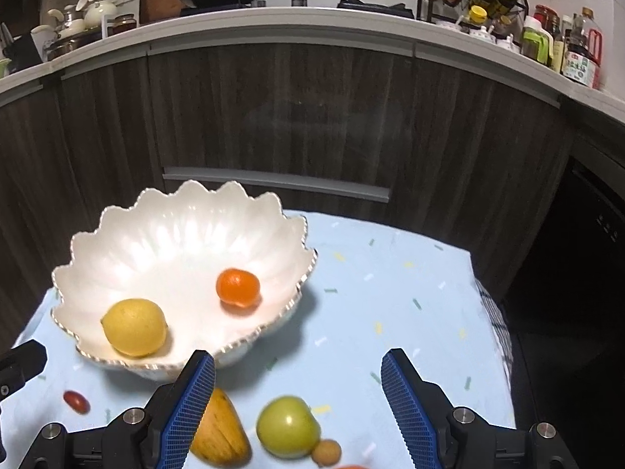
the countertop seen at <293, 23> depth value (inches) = 17.3
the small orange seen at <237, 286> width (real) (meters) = 0.045
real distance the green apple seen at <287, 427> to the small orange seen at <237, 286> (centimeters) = 14.8
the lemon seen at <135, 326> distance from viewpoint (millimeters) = 237
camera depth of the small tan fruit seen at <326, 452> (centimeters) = 20.0
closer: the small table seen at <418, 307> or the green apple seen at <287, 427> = green apple
